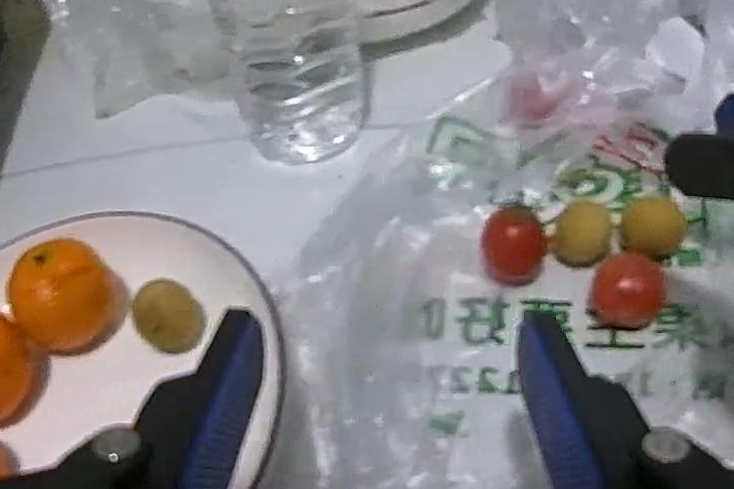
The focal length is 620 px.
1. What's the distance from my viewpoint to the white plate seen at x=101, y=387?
20.4 centimeters.
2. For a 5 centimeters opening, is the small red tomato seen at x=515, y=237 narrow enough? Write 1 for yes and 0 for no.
1
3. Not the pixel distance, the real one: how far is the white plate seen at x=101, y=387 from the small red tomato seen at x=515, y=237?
16.5 centimeters.
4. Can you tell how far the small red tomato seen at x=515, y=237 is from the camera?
22.2 centimeters.
